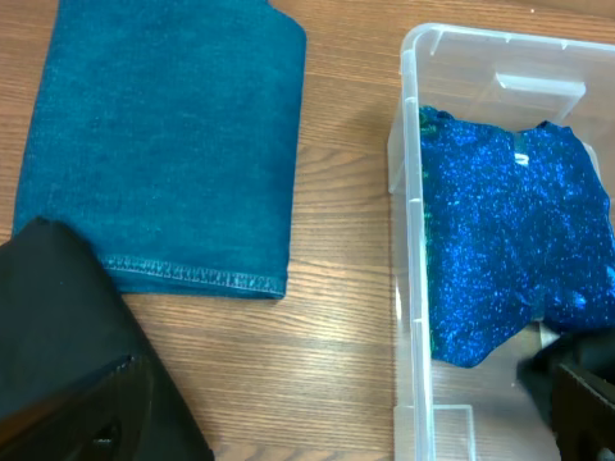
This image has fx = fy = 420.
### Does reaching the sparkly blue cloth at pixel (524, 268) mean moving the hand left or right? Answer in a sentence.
For alignment with the sparkly blue cloth at pixel (524, 268), the direction of travel is right.

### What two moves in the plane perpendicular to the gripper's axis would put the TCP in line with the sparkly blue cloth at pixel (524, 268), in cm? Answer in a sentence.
The sideways and vertical offset from the gripper's axis to the sparkly blue cloth at pixel (524, 268) is 15.6 cm to the right and 12.0 cm down.

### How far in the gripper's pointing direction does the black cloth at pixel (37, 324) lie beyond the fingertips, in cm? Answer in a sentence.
In the gripper's forward direction, the gap from the tips to the black cloth at pixel (37, 324) measures 16.5 cm.

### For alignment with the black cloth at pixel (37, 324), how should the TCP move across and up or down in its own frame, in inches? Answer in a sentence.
To center the black cloth at pixel (37, 324) on the tool axis, the gripper moves 8.8 in to the left and 4.7 in down.

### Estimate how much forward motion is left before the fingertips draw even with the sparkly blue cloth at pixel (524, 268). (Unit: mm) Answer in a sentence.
The forward distance from the fingertips along the tool axis to the sparkly blue cloth at pixel (524, 268) is 247 mm.

